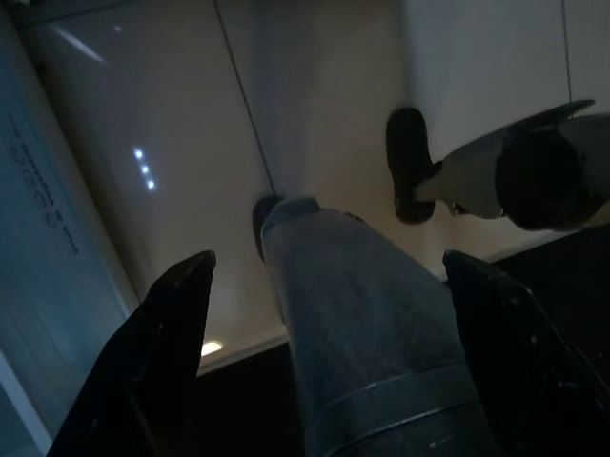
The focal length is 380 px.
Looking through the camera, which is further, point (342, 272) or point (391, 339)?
point (342, 272)

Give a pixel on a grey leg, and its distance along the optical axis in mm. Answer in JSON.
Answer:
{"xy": [362, 324], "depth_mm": 127}

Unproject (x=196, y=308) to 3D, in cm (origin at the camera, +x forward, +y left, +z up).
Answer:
(9.6, 2.8, -2.1)

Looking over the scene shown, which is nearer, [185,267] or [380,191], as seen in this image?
[185,267]

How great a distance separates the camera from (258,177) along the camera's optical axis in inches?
23.12

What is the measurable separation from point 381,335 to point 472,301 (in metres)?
0.04

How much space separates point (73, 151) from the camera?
503 mm

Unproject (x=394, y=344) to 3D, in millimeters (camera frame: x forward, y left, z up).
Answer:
(117, -27, -36)

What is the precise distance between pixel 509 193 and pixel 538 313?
0.29m

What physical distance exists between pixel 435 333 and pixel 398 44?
576 millimetres

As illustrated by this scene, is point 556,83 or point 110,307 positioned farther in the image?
point 556,83

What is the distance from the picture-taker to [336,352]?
0.12 meters

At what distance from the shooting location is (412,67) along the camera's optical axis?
602 mm

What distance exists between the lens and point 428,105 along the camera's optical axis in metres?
0.62

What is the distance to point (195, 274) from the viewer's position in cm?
9.6

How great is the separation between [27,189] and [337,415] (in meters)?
0.41

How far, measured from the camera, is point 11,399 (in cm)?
28.9

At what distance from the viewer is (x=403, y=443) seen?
94mm
